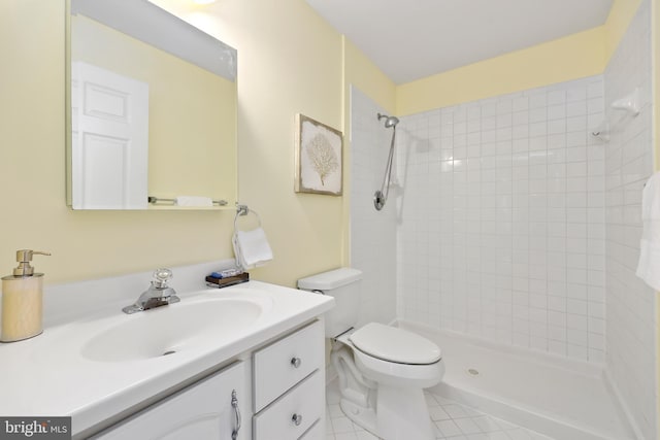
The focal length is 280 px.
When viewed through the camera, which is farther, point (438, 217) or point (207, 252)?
point (438, 217)

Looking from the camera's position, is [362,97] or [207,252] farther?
[362,97]

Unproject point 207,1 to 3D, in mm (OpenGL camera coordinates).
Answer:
(-439, 785, -1017)

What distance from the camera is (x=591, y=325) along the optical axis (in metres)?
1.80

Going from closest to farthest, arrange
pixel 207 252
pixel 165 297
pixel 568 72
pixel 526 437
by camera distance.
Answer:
pixel 165 297 < pixel 207 252 < pixel 526 437 < pixel 568 72

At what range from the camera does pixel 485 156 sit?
212cm

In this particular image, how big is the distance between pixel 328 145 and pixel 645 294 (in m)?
1.58

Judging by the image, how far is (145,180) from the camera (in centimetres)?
88

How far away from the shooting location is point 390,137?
2.38 metres

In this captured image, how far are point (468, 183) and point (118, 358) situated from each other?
2.27 metres

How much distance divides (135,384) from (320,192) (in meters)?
1.24

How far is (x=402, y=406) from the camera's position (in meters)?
1.29

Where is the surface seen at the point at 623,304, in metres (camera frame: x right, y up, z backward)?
(1.50, -0.43, -1.45)

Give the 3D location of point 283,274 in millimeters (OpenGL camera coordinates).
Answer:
(-229, -267, -1385)

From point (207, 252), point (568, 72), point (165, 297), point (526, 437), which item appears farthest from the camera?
point (568, 72)

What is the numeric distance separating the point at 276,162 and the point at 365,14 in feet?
3.39

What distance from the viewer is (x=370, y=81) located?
2.11m

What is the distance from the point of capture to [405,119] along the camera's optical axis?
2.48 m

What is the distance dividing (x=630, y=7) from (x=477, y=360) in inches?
82.8

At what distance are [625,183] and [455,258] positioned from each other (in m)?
1.09

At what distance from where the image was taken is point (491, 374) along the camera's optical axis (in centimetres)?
178

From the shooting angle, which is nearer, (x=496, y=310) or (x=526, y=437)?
(x=526, y=437)

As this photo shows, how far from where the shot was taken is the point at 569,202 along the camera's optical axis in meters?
1.85
